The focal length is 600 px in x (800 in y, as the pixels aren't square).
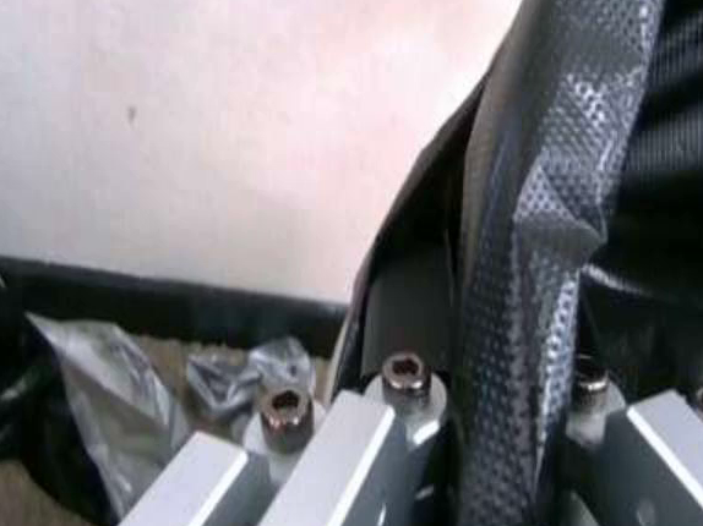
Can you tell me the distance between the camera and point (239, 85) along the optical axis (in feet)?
1.327

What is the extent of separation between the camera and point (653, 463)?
8.0cm

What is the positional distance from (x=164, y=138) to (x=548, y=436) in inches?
14.64

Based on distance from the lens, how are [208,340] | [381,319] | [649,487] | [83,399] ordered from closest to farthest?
[649,487] < [381,319] < [83,399] < [208,340]

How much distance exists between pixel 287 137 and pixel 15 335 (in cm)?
19.0

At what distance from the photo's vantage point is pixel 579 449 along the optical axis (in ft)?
0.317

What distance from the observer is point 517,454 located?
97 millimetres

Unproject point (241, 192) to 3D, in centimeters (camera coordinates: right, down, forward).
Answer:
(-8.2, -4.0, 45.4)

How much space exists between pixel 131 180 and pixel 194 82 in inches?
3.07

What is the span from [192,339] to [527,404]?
0.454 m

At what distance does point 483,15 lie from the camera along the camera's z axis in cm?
39.4

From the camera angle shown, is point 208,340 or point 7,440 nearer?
point 7,440

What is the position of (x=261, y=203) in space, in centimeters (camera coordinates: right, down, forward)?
(-6.8, -3.5, 46.3)

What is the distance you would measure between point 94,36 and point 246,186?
5.01 inches

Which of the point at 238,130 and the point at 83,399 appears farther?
the point at 238,130

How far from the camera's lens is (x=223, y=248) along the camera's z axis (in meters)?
0.483

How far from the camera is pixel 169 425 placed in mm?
392

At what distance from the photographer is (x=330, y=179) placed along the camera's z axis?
457 millimetres

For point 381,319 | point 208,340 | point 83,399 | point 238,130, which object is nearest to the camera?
point 381,319

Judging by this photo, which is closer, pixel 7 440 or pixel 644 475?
pixel 644 475

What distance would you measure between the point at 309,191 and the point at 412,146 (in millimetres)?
83

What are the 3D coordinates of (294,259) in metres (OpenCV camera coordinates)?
(-0.047, -0.003, 0.499)

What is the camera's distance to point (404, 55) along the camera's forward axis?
1.328 ft
